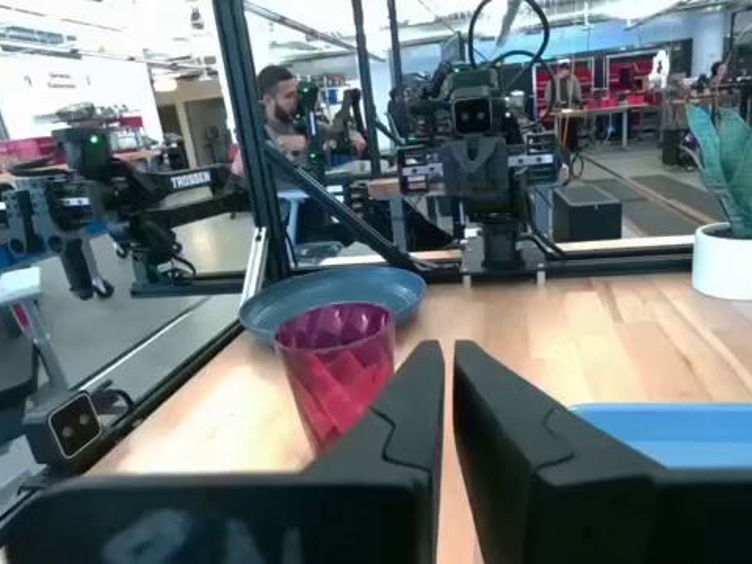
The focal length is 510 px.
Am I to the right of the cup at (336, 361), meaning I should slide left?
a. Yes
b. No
a
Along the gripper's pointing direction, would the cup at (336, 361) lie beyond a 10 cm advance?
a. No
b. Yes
b
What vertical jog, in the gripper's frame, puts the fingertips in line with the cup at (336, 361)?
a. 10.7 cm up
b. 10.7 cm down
b
